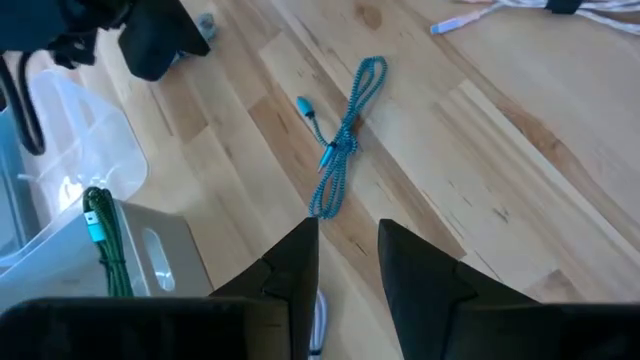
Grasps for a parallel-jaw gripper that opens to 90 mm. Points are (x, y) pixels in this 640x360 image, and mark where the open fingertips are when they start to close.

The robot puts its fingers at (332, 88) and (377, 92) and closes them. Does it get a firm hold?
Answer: No

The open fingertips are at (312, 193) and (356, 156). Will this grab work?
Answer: No

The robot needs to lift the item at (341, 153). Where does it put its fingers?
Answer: [[334, 104], [363, 184]]

